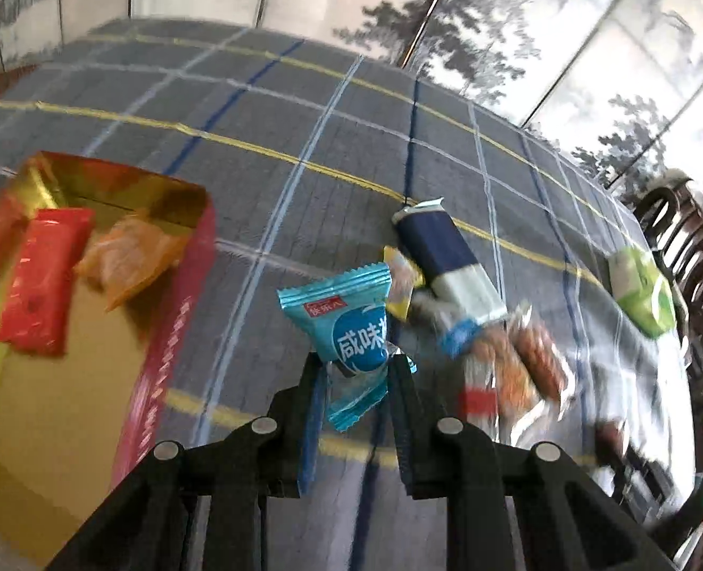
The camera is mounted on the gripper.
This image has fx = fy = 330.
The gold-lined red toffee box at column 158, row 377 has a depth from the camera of 5.6 in.
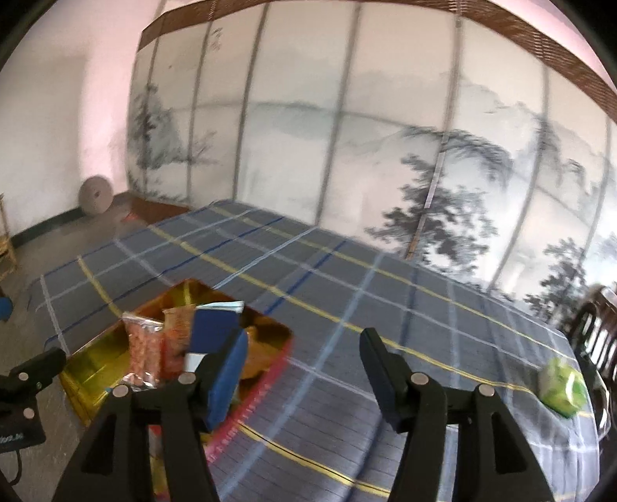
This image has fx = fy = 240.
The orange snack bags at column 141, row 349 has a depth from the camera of 7.7 in.
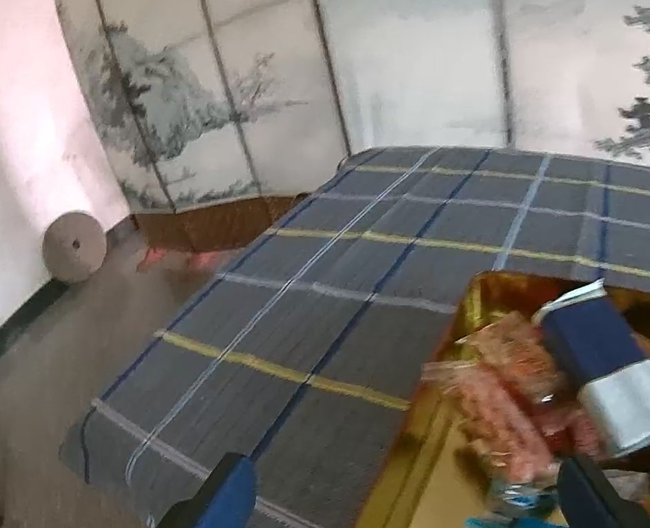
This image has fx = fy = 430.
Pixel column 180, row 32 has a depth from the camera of 55.4 in.
